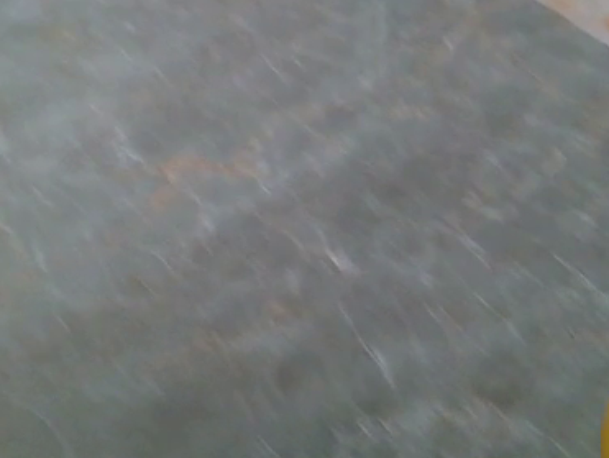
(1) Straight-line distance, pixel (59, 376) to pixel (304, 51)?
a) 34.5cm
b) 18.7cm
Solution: b
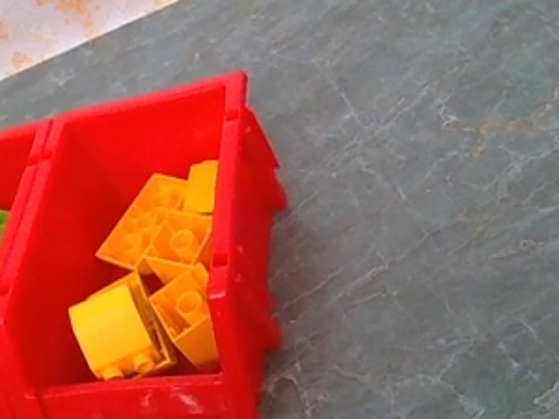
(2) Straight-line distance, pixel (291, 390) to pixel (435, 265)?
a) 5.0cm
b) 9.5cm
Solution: b
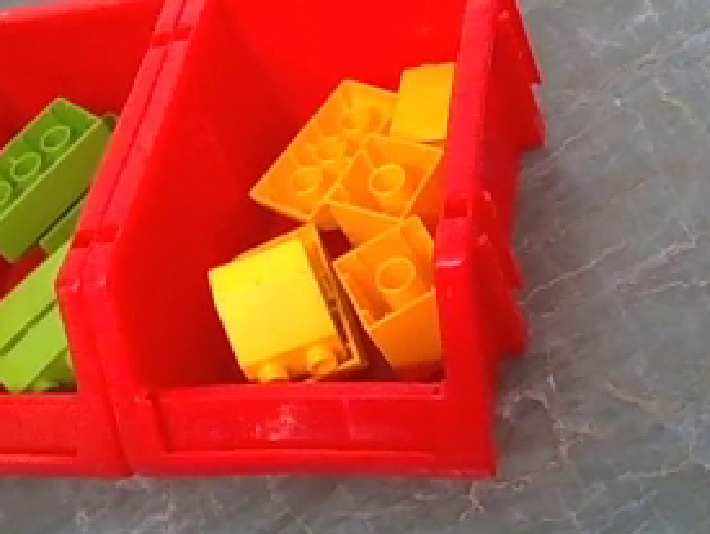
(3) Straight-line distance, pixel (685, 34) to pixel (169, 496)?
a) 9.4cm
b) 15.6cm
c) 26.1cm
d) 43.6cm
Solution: c
